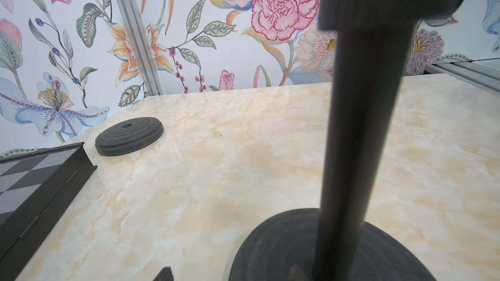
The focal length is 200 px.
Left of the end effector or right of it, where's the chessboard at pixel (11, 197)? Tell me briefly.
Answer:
The chessboard at pixel (11, 197) lies to the gripper's left.
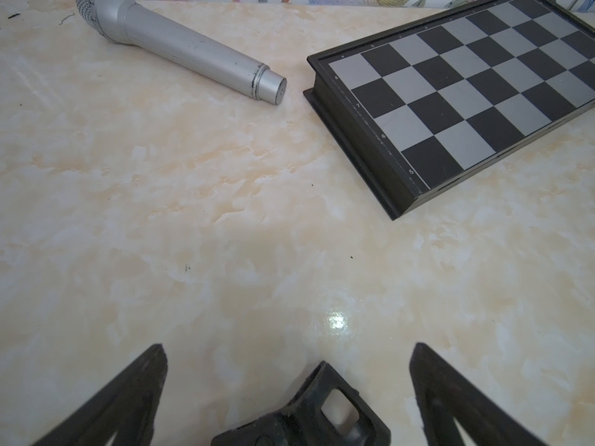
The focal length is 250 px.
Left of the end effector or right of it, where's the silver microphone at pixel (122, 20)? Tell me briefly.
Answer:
The silver microphone at pixel (122, 20) lies to the gripper's left.
